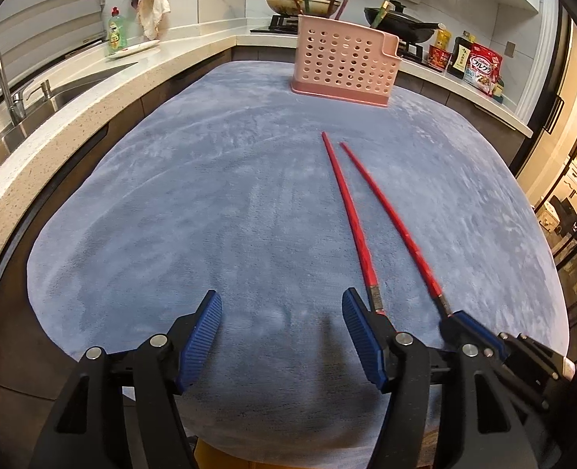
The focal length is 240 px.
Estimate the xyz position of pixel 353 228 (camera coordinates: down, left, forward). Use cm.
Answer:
(-0.5, -5.3, 19.1)

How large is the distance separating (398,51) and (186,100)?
922 mm

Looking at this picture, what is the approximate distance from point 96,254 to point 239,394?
6.07 inches

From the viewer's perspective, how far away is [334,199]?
0.211 metres

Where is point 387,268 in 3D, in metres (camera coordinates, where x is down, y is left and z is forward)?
(0.026, -0.077, 0.175)

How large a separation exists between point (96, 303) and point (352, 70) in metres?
0.458

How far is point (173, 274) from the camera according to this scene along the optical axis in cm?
15.3

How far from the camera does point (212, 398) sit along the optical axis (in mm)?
110

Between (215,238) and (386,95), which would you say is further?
(386,95)

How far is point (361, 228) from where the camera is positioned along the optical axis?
195 millimetres

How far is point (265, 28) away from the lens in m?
0.716

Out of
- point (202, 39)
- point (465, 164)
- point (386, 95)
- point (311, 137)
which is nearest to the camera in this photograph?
point (311, 137)

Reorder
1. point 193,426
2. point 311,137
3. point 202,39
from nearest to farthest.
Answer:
point 193,426 → point 311,137 → point 202,39

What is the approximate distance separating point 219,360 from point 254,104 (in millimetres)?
327

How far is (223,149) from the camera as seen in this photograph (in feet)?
0.784

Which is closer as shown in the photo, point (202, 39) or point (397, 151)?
point (397, 151)

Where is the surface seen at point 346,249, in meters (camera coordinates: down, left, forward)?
(0.012, -0.045, 0.181)

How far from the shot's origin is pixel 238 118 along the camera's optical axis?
0.283 m

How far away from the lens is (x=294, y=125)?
284 millimetres

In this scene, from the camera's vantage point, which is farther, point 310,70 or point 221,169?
point 310,70

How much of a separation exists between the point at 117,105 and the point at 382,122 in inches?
16.39

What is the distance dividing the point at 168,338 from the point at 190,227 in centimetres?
11.6

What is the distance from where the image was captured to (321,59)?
1.021 feet
